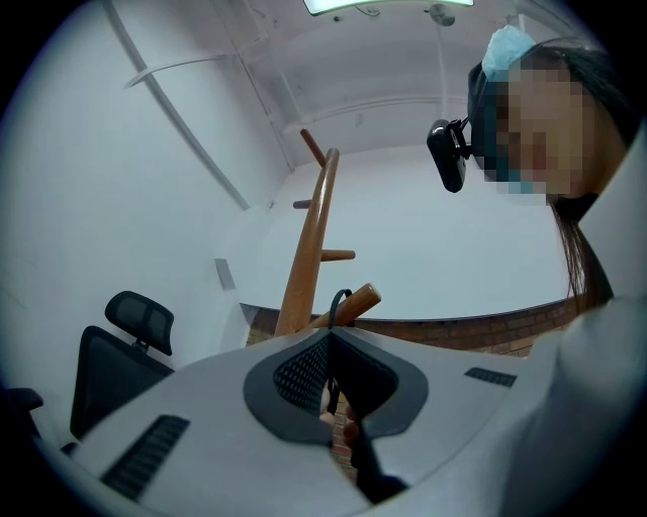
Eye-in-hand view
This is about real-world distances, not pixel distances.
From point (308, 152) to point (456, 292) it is 1871 millimeters.
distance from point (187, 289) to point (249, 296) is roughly 367 millimeters
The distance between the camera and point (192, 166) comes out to 683 millimeters.
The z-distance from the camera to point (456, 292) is 563 millimeters.
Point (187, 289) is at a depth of 675 millimeters.
